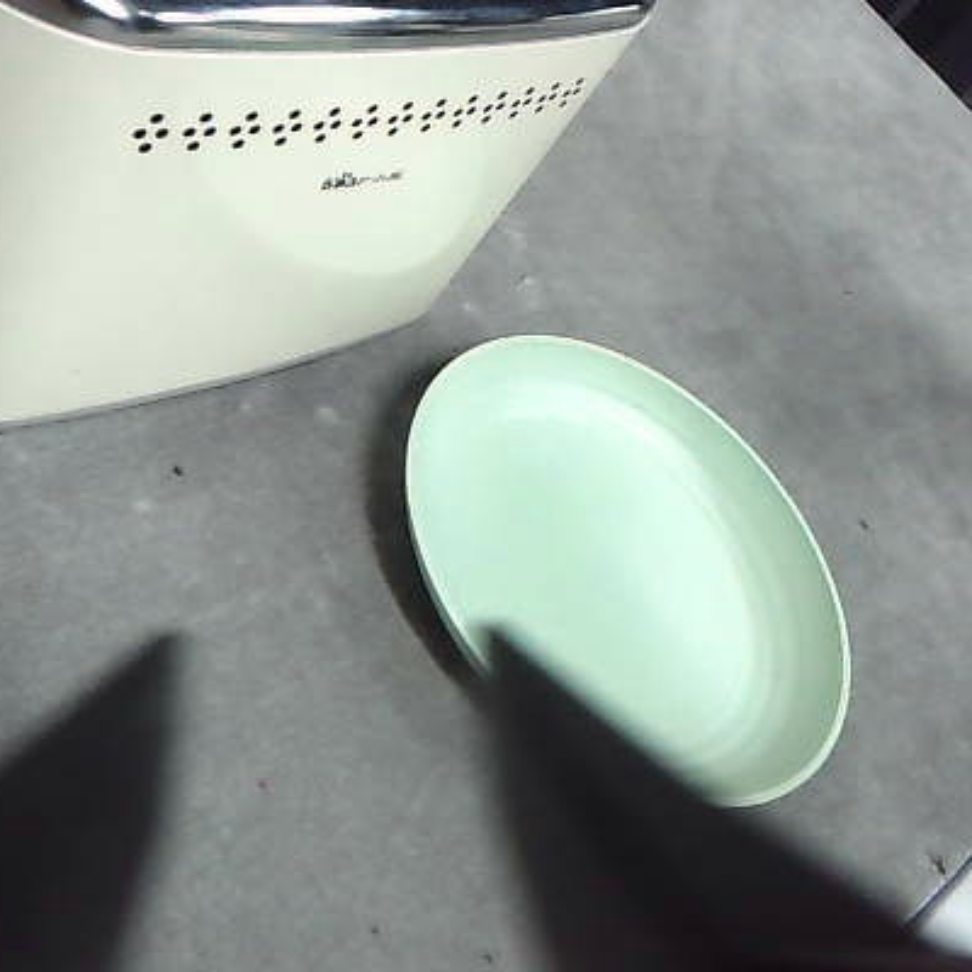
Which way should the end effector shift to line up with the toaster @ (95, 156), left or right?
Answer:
Left.
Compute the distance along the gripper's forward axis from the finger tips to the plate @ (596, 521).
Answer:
About 31.1 cm along the axis.
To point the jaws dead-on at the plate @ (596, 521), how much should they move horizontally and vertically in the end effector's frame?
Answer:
It's 11.0 cm right and 14.3 cm down.
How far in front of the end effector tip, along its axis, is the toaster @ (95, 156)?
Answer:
That'd be 16.0 cm.
